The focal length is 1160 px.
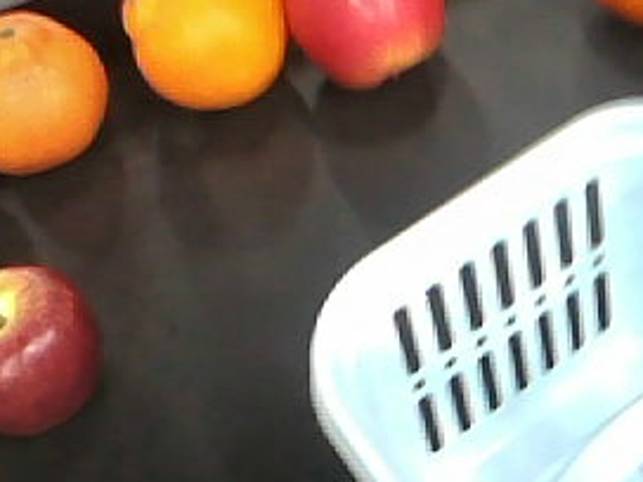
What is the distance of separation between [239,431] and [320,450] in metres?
0.042

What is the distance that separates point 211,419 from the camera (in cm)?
60.1

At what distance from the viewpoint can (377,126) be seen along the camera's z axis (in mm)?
693

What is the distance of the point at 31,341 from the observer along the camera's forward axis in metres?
0.571

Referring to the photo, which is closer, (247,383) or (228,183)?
(247,383)

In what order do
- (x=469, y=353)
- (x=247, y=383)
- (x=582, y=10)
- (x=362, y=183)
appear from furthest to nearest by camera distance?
(x=582, y=10)
(x=362, y=183)
(x=247, y=383)
(x=469, y=353)

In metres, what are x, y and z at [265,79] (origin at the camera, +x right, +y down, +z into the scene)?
(-0.033, -0.096, 0.694)

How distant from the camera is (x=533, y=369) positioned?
54.9 cm

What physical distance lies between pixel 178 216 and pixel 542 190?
27.1cm

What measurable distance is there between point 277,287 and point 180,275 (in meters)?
0.056

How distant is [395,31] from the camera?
65.4cm

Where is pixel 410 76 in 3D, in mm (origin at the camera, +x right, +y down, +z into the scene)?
(55, -100, 711)

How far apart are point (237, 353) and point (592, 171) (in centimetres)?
22.7

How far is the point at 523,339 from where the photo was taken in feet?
1.743

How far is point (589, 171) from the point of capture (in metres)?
0.475

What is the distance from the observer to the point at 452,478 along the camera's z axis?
54.9 centimetres

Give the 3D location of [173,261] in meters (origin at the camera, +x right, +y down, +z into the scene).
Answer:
(-0.081, 0.011, 0.661)

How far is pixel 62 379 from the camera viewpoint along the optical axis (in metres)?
0.580

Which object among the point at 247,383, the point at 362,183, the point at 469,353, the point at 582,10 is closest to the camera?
the point at 469,353

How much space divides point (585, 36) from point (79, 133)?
309 millimetres

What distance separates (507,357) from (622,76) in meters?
0.232

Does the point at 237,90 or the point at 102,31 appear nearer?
the point at 237,90

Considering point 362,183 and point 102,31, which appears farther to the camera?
point 102,31
